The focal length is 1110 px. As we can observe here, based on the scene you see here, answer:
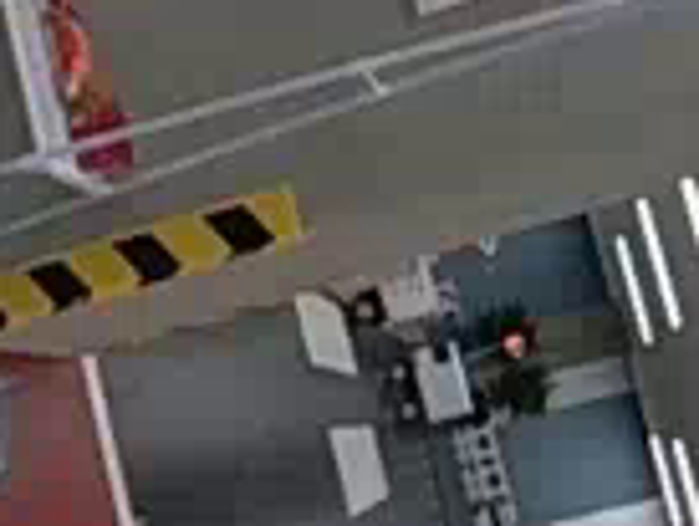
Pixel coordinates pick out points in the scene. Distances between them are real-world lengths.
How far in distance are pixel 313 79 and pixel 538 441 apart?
9.162m

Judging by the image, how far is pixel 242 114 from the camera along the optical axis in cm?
209.5

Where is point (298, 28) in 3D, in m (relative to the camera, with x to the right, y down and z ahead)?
(-0.104, -0.432, 2.129)

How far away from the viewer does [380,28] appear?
82.84 inches

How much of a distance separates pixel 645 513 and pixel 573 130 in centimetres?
903.6

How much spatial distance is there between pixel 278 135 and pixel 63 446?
3.873 ft

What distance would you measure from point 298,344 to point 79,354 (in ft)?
11.315

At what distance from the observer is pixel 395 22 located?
210.1 centimetres

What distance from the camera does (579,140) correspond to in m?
2.060

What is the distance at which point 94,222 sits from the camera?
6.971 feet

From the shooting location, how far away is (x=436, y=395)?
10.623m

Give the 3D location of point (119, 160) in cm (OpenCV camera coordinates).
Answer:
(-40.8, -17.9, 194.3)

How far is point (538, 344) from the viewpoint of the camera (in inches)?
421.84

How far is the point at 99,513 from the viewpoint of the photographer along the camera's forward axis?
111.92 inches

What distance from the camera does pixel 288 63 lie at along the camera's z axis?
212.5 centimetres

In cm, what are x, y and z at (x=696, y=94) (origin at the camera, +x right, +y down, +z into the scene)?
(56.6, -27.3, 200.3)
